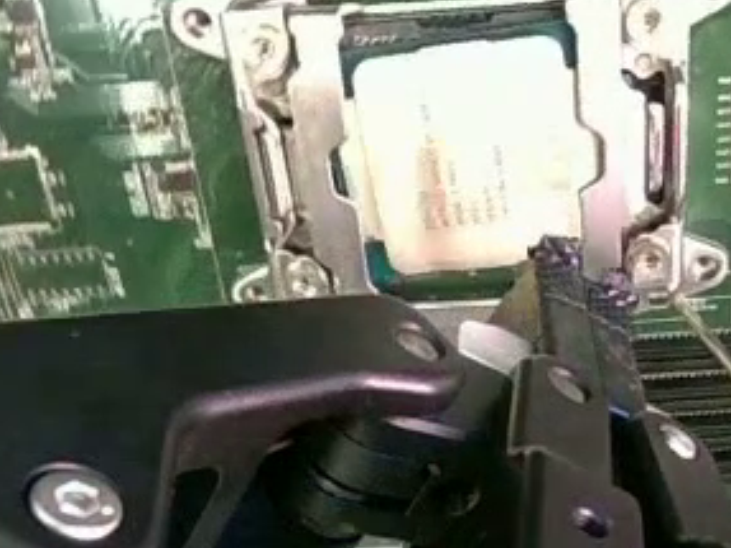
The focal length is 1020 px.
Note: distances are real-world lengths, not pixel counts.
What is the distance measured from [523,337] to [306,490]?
0.05m

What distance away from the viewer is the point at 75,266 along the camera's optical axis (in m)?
0.22

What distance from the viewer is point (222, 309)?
101 mm

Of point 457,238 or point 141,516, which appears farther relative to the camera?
point 457,238

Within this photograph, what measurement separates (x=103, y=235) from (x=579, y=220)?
0.10 metres

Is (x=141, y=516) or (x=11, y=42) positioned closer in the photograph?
(x=141, y=516)

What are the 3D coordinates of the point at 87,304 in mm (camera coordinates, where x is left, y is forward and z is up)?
(58, 223, -7)

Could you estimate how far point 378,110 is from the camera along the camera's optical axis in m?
0.19

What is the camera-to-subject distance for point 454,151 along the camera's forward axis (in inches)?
7.48

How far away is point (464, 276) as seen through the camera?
8.12 inches

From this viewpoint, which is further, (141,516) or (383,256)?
(383,256)

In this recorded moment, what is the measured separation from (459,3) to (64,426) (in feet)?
0.41

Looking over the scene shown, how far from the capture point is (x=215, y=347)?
9.6 centimetres

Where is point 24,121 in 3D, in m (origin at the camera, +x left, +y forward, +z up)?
(0.065, 0.208, 0.029)

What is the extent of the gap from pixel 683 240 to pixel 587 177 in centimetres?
2.6

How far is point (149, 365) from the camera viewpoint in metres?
0.09

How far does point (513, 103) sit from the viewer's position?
0.18m

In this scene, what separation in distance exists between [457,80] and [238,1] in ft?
0.14

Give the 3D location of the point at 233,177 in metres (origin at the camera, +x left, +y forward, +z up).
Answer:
(0.025, 0.207, 0.019)

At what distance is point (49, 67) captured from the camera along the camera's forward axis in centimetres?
20.3

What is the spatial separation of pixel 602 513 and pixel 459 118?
109mm
